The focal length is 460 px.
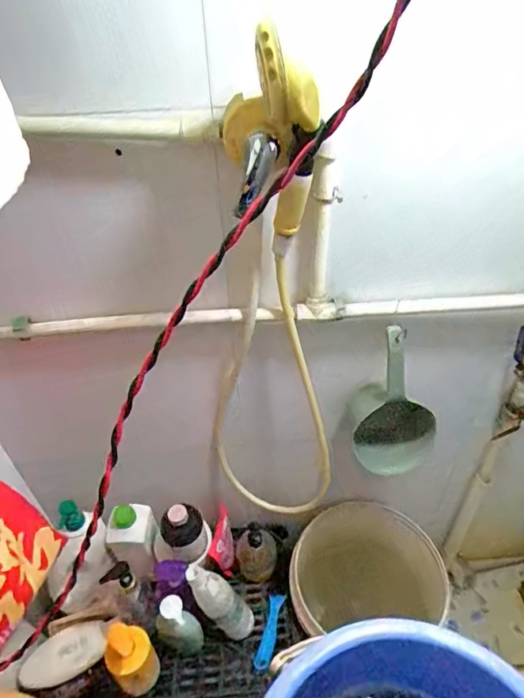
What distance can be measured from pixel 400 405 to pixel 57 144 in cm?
58.3

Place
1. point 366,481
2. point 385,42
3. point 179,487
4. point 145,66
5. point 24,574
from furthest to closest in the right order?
point 366,481 → point 179,487 → point 24,574 → point 145,66 → point 385,42

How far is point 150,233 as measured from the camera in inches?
24.95

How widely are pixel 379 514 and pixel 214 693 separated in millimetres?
486

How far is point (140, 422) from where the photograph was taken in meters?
0.796

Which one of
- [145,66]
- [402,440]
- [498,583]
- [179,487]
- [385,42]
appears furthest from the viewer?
[498,583]

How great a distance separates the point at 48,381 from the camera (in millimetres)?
744

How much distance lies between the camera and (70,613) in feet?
2.993

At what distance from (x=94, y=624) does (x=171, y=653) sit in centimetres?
16.8

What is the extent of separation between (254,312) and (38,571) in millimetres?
467

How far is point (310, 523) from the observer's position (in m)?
1.009

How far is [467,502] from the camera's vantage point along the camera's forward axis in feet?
3.534

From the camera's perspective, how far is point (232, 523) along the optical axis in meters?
0.957

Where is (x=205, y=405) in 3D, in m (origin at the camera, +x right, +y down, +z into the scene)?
(-0.099, 0.099, 0.801)

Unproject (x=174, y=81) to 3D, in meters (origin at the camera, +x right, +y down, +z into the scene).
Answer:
(-0.111, -0.338, 0.578)

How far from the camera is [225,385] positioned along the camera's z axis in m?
0.773

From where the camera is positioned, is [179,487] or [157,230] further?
[179,487]

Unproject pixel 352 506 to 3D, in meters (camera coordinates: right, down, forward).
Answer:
(0.206, 0.358, 1.039)

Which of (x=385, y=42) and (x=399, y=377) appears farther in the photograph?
(x=399, y=377)

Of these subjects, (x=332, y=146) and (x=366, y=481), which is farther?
(x=366, y=481)

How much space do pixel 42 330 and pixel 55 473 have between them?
13.49 inches

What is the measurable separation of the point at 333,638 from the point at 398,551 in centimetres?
63.5

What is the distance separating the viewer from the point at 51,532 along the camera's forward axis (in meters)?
0.682
